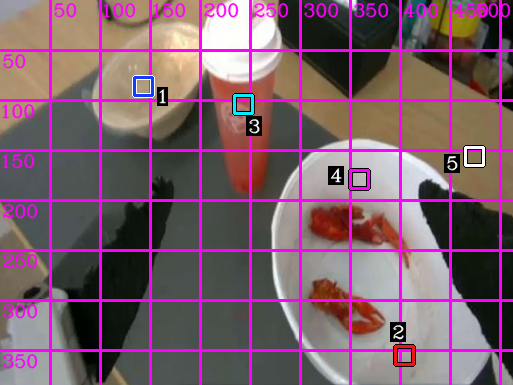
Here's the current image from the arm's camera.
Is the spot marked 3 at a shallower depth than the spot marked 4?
yep
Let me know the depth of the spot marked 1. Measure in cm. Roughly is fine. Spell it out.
fifty-two centimetres
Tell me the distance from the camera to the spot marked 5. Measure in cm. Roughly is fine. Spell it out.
fifty centimetres
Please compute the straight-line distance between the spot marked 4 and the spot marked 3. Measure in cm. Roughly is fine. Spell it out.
eighteen centimetres
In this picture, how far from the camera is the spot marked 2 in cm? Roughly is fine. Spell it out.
thirty-five centimetres
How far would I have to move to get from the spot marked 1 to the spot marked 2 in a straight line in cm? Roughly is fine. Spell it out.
forty-nine centimetres
